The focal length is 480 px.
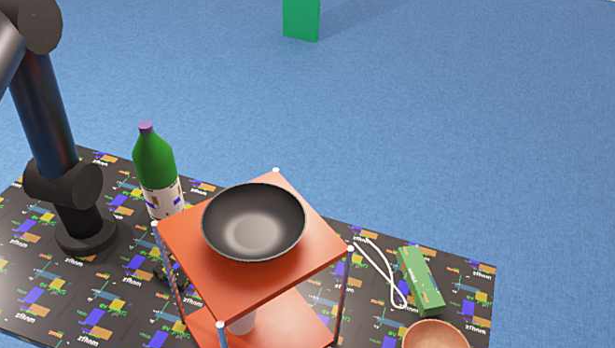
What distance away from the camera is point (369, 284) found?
1.14 metres

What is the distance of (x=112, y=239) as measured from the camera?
1.19 meters

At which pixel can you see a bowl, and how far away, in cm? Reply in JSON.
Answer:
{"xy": [253, 222], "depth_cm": 82.3}

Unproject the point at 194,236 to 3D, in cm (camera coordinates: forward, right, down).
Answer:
(80.3, -18.7, 10.5)

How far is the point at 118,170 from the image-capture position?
4.557 feet

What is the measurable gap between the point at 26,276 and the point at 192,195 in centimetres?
42.6

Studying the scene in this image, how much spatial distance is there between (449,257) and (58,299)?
92.6 centimetres

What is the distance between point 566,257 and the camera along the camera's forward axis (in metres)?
2.16

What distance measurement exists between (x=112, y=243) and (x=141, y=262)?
9.6 cm

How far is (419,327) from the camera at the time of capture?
102.6 cm

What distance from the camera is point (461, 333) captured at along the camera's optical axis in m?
1.00

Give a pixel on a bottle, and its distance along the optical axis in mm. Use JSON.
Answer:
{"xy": [157, 174], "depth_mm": 1092}

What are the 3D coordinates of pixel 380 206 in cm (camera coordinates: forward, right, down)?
(235.5, 36.3, 16.3)

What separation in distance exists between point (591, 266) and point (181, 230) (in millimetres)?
2038

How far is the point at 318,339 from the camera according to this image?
3.321ft

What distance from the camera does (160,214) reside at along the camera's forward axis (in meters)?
1.18
